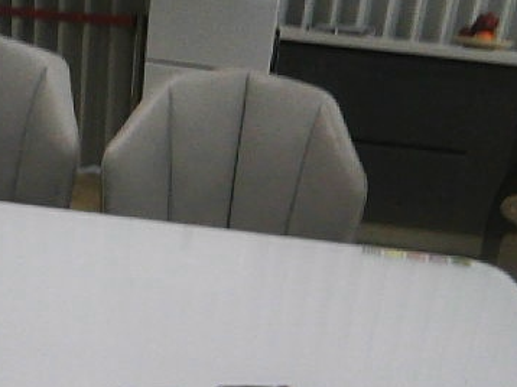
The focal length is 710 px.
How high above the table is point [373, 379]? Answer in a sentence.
Measured up from the table, point [373, 379] is at 0 mm.
